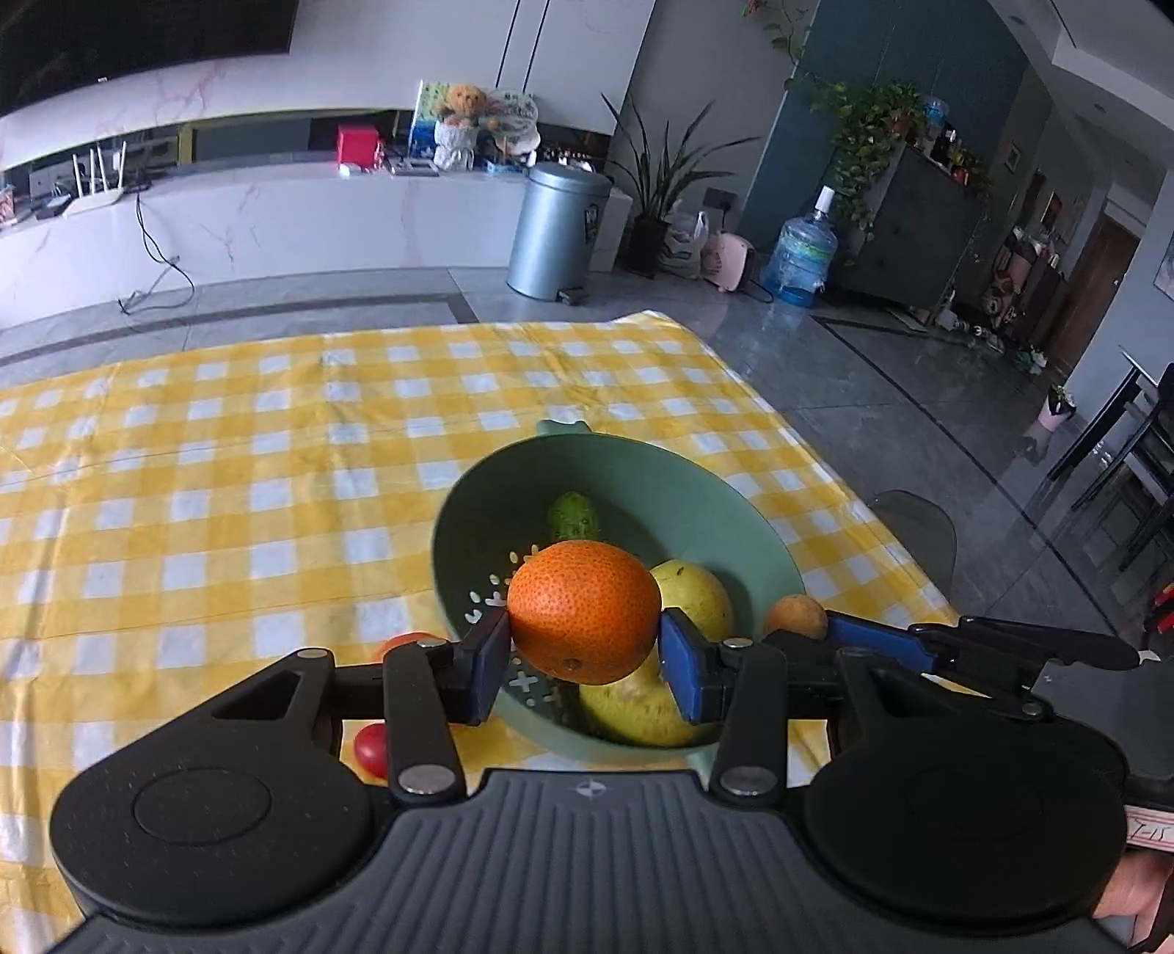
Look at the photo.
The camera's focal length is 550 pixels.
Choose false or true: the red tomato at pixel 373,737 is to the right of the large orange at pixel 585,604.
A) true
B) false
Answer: B
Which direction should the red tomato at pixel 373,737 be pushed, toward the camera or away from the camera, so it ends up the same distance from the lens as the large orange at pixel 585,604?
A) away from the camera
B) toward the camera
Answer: B
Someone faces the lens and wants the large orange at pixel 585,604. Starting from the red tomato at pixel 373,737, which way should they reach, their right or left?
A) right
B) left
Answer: B
